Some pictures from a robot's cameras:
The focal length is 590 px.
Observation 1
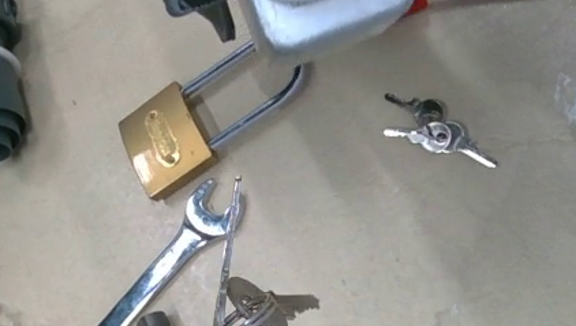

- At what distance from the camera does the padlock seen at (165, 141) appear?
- 33.4 cm.
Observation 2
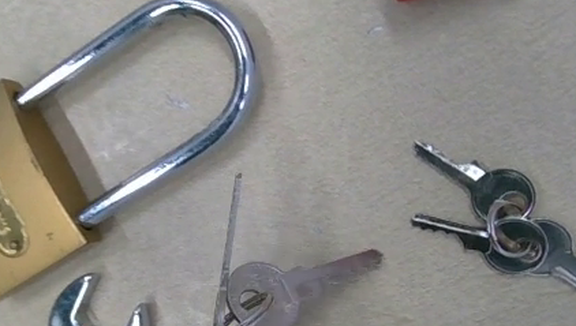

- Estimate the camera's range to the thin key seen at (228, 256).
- Somewhere near 17.0 cm.
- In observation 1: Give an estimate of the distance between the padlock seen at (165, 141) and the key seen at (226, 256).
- It comes to 7.6 cm.
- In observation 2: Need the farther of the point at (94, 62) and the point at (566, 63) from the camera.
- The point at (94, 62) is farther.
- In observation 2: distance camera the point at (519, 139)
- Depth: 15.6 cm.
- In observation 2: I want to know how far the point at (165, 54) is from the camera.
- Approximately 17.5 cm.
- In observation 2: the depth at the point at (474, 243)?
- The depth is 15.6 cm.
